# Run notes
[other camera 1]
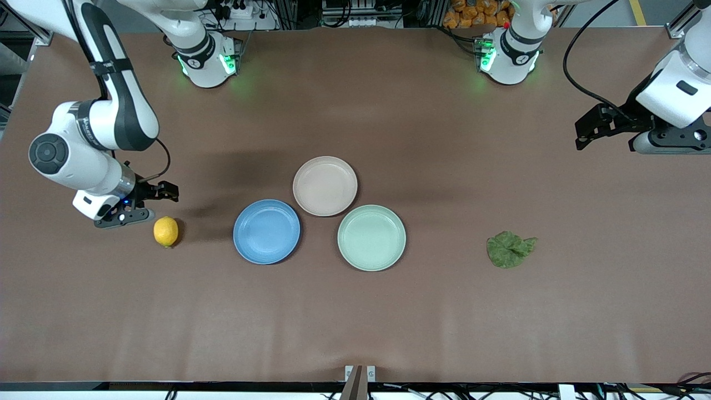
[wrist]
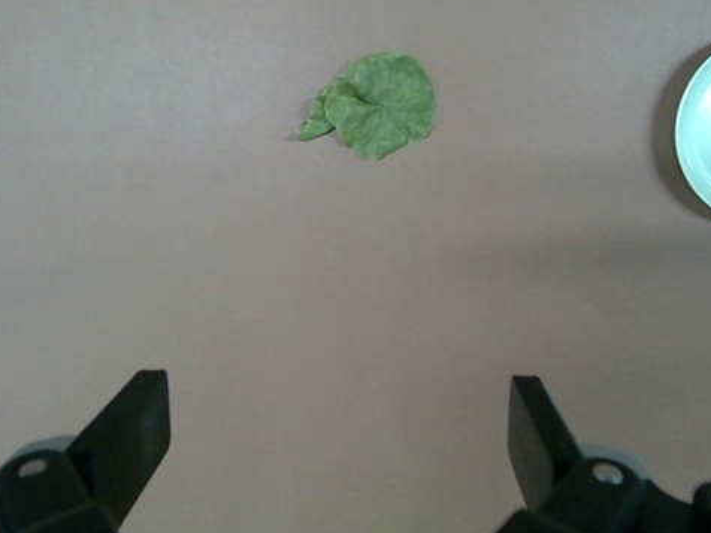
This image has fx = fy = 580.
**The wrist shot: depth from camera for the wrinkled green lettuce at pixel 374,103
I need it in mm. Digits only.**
602

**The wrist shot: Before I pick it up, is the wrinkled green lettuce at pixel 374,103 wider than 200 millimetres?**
No

